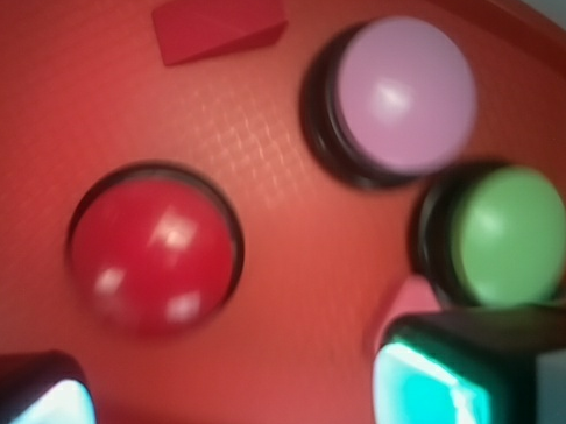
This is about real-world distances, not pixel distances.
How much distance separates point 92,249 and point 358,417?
173 millimetres

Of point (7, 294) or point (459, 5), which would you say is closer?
point (7, 294)

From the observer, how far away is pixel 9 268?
17.2cm

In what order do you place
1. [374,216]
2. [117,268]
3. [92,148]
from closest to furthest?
[117,268] < [92,148] < [374,216]

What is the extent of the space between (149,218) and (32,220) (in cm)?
7.1

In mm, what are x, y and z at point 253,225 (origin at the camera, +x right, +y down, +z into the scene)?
(-15, 7, 201)

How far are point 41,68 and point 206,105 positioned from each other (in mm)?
83

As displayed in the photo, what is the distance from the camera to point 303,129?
208mm

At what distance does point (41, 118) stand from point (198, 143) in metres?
0.08

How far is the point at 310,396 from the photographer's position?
0.21 meters

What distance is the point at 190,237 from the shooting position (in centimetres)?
15.9

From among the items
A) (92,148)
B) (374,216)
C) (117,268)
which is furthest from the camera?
(374,216)

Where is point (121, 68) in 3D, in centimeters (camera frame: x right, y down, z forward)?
(-8.0, -7.2, 18.6)

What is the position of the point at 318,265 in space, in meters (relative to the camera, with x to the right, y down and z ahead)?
(0.019, 0.029, 0.210)

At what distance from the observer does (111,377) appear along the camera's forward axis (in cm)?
18.3

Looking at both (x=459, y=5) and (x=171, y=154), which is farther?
(x=459, y=5)

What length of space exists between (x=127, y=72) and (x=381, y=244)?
0.16 metres

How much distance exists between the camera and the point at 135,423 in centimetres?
18.4

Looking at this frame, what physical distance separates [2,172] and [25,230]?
0.03 meters

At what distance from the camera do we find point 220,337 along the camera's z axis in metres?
0.20

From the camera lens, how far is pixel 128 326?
15.8 centimetres

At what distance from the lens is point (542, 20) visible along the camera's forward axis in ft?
0.76

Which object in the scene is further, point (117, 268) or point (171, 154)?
point (171, 154)
